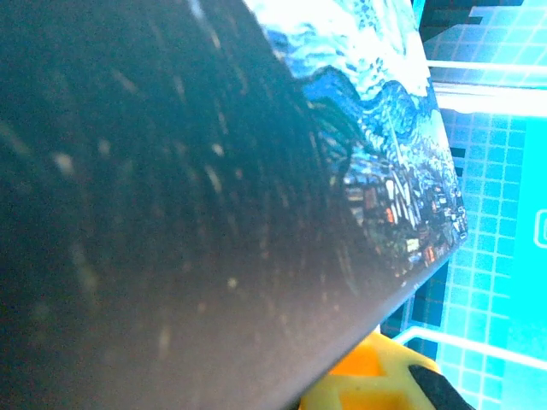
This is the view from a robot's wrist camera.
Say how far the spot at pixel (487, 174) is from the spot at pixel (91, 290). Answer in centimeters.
79.5
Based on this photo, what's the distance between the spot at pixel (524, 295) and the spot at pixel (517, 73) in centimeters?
42.6
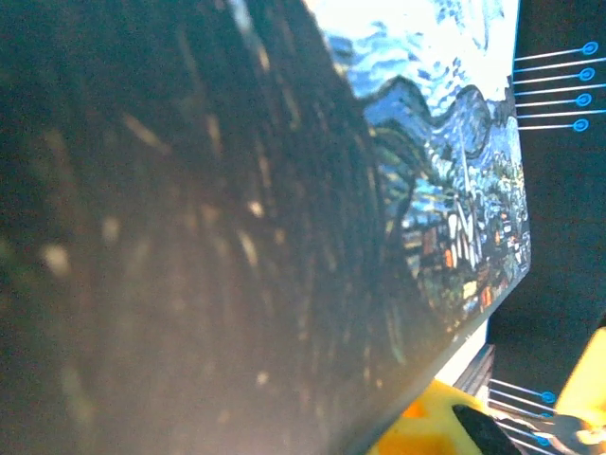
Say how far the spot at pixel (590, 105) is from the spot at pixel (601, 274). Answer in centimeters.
24.9
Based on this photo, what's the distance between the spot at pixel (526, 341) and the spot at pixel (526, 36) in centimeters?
49.3
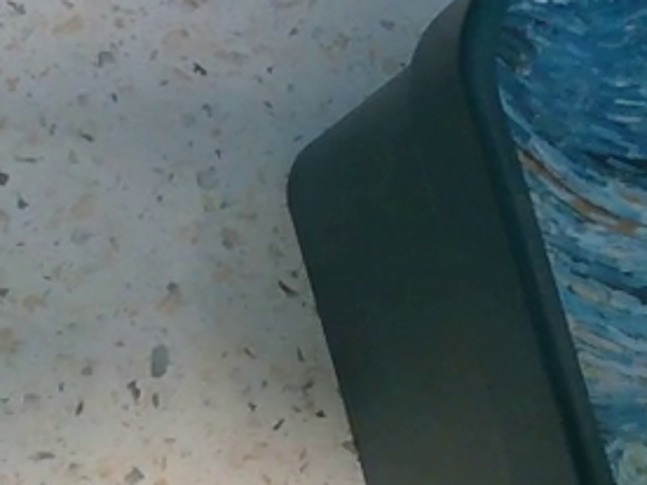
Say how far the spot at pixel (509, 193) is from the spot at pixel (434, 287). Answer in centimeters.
2.2
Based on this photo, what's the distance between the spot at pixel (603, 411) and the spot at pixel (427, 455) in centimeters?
3.9
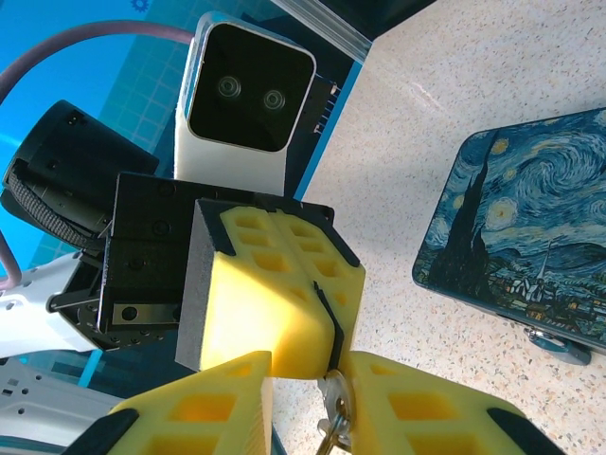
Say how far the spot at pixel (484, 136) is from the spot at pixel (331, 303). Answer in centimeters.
23.9
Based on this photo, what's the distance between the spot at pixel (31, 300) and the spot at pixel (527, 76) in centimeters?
47.4
